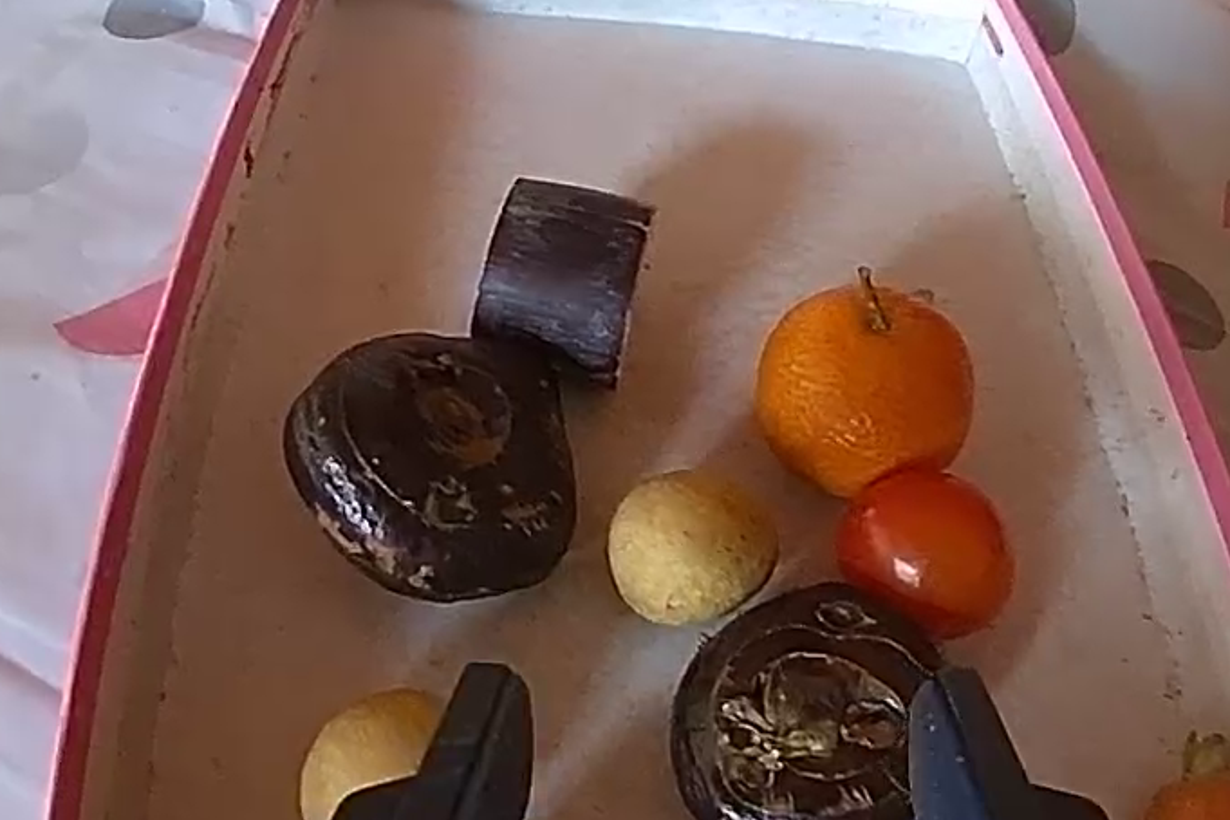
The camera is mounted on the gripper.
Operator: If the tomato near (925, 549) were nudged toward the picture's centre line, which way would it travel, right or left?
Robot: left
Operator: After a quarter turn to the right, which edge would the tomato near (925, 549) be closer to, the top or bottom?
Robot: bottom
